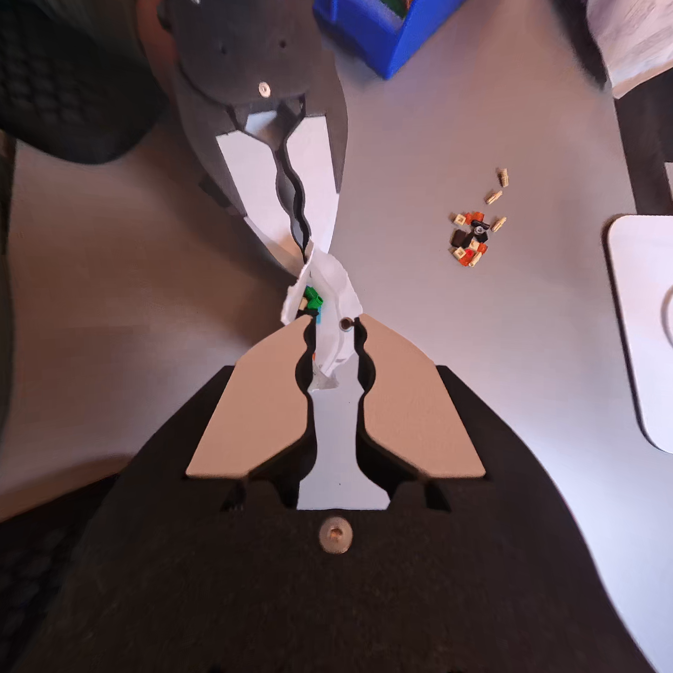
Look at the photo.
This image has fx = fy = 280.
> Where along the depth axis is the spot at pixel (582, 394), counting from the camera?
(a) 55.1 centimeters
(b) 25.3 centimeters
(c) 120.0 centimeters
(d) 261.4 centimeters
(b) 25.3 centimeters
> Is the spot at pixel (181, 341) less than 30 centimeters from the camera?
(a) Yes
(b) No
(a) Yes
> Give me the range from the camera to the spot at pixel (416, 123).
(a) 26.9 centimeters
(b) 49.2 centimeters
(a) 26.9 centimeters
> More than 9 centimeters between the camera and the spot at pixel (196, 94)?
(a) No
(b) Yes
(b) Yes
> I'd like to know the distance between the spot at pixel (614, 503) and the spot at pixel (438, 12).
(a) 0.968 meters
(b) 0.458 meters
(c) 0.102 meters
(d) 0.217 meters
(b) 0.458 meters
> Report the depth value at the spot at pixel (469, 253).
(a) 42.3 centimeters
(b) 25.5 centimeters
(b) 25.5 centimeters
